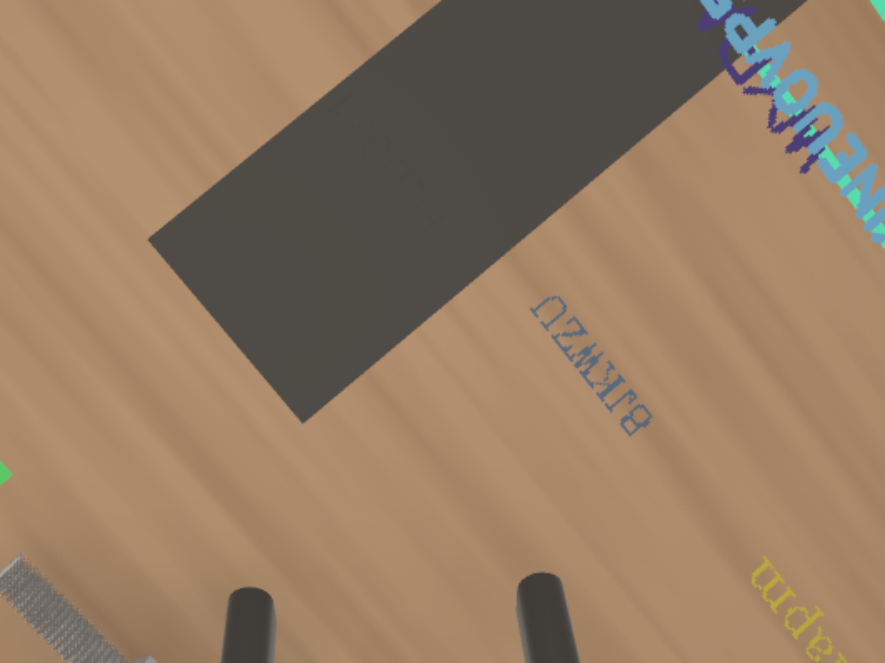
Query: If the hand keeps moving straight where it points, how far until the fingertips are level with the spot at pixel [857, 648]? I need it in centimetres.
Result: 0.7cm
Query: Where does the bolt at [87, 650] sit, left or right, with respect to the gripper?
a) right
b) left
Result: b
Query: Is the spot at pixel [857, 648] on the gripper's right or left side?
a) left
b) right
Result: b
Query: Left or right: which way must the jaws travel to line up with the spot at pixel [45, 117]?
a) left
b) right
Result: a
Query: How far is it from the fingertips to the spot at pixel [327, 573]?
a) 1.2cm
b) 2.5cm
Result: a
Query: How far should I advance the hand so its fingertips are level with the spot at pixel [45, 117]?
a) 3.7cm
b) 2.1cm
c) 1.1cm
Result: a
